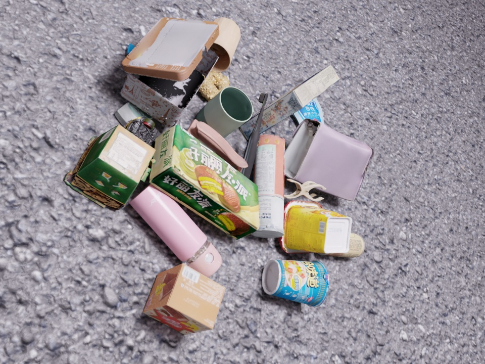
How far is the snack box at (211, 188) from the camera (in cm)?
88.4
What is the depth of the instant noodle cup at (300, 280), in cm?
94.6
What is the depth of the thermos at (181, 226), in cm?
84.5
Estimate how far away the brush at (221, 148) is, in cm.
96.2
